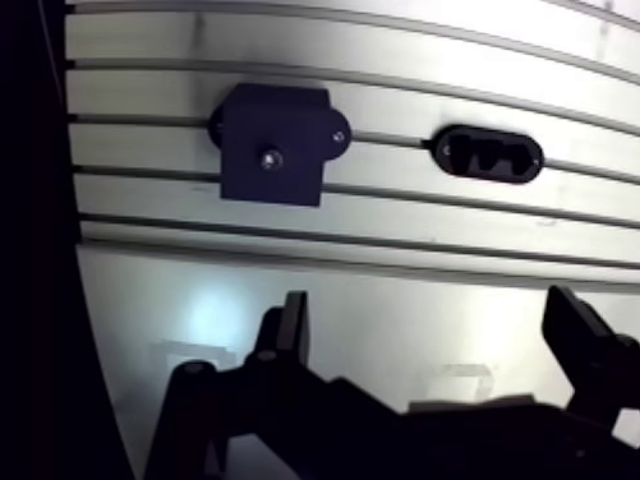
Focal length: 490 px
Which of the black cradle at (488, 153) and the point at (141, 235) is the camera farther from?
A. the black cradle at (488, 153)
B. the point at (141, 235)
B
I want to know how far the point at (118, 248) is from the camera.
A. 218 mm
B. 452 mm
B
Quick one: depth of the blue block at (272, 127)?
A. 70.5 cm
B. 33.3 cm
B
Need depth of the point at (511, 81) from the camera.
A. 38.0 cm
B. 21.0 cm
A
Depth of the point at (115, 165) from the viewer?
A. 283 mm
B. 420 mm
B
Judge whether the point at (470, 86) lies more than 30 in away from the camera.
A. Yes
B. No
B
